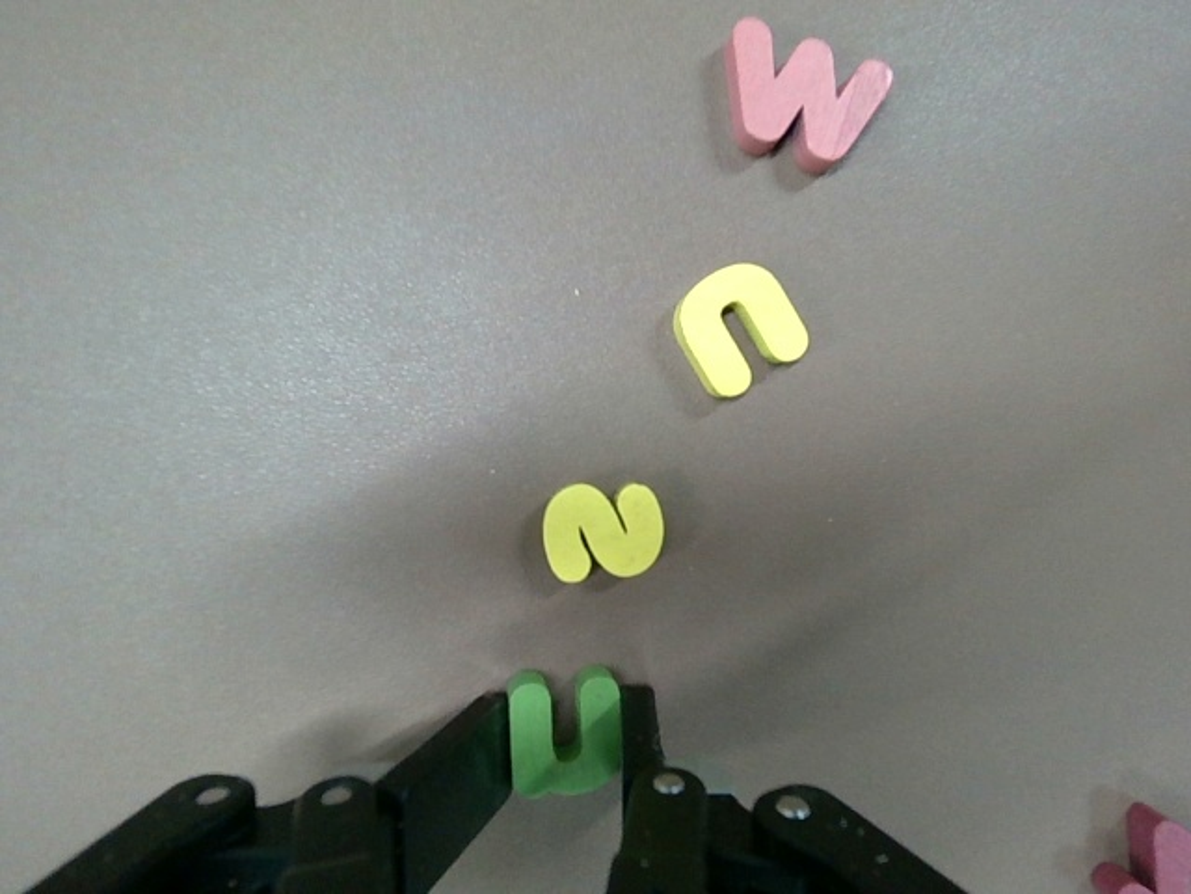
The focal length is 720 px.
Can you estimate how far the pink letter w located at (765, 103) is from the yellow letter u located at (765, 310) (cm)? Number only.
4.2

